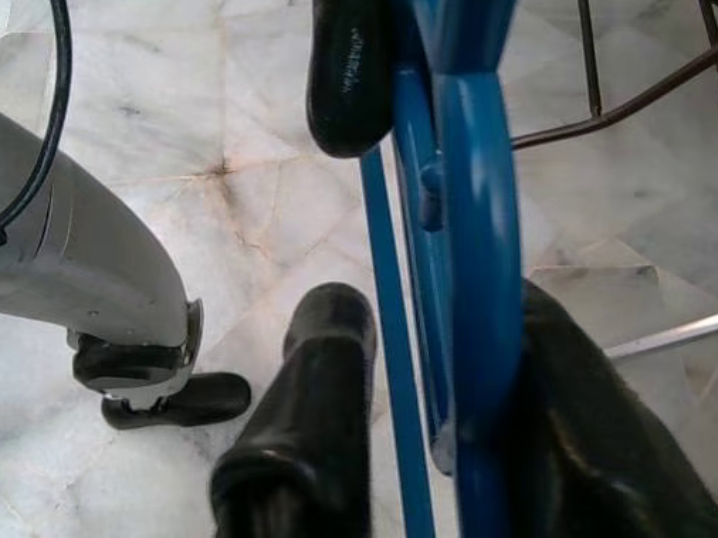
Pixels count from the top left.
- Which is further into the scene, the spot at pixel (x=593, y=359) or the spot at pixel (x=711, y=357)?
- the spot at pixel (x=711, y=357)
- Taking 0.2 meters as the threshold, is the spot at pixel (x=14, y=240) beyond it from the camera?
- yes
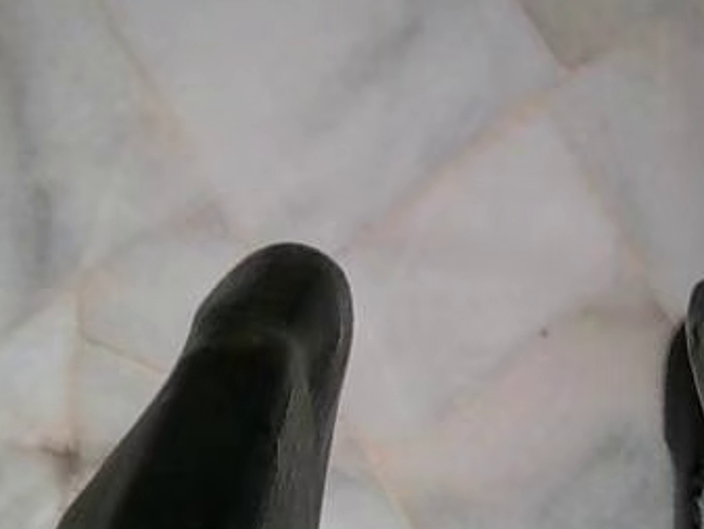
- Which is further into the scene, the spot at pixel (x=11, y=141) or the spot at pixel (x=224, y=461)?
- the spot at pixel (x=11, y=141)
- Taking 1 meter as the threshold, is the spot at pixel (x=598, y=421) beyond it from the camera?
- no
